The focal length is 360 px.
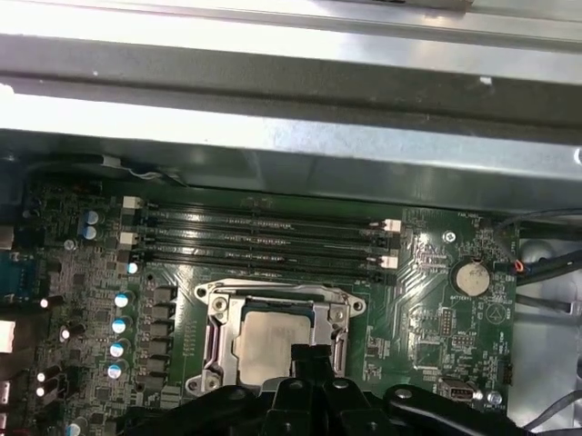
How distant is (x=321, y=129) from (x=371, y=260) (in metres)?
0.153

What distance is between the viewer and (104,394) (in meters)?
0.213

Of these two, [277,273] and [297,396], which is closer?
[297,396]

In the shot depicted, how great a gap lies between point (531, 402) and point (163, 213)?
26.1 cm

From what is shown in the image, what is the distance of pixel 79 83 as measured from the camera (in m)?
0.069

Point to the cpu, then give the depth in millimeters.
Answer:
[268, 341], 208 millimeters

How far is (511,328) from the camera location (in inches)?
8.57

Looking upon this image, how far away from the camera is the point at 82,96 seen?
0.227 feet

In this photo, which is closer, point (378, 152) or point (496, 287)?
point (378, 152)

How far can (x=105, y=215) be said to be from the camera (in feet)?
0.713

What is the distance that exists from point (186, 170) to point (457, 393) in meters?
0.196

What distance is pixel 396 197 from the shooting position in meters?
0.196

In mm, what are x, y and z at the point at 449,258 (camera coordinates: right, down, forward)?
(98, 22, 218)

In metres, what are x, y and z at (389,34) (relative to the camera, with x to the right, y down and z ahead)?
(0.070, -0.129, 0.247)

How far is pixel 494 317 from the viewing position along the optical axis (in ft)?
0.714

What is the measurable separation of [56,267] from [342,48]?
0.232 m

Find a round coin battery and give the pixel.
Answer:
(472,275)

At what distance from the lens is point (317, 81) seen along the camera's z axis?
69 millimetres

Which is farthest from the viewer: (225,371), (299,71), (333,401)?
(225,371)
